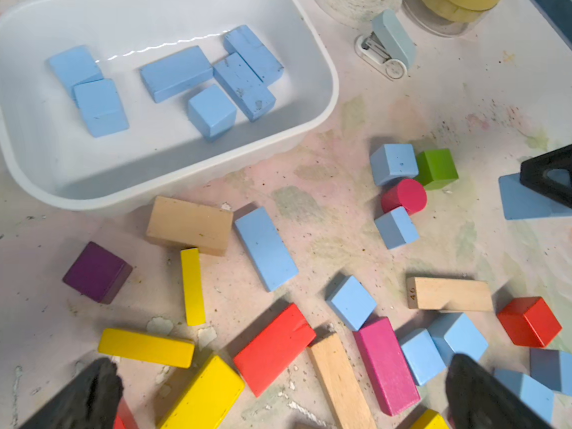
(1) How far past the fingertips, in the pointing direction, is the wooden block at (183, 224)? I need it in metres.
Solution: 0.144
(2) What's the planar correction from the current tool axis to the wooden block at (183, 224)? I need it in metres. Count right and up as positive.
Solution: [-0.073, -0.059]
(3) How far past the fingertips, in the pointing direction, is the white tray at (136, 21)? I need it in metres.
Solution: 0.261
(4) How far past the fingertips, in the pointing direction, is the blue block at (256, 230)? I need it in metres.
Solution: 0.163
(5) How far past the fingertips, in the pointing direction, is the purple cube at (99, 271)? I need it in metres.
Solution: 0.113
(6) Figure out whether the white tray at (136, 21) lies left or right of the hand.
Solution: left
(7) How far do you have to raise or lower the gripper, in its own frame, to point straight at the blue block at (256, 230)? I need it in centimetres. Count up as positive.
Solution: -7.9
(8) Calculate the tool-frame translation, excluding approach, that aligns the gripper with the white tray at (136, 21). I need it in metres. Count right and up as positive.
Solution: [-0.128, 0.062]
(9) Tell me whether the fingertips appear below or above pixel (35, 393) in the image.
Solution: above
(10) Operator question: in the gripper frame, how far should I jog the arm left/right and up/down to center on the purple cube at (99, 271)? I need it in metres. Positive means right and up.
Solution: [-0.123, -0.074]
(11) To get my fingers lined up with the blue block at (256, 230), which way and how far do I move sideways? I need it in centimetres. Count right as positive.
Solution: -2.0
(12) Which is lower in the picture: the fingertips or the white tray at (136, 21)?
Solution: the fingertips
